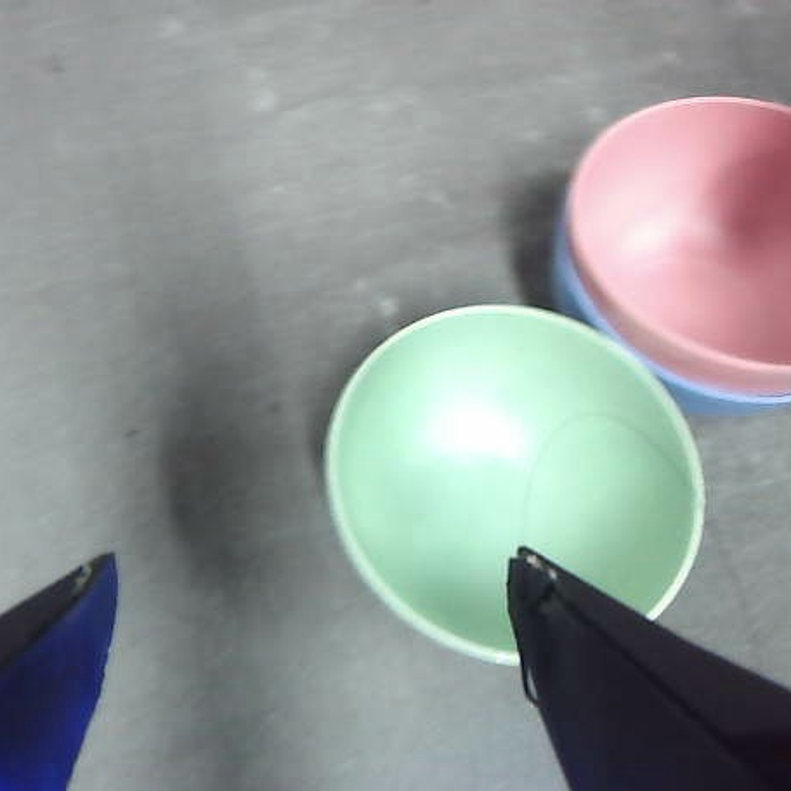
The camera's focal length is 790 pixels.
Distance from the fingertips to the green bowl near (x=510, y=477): 10.6 inches.
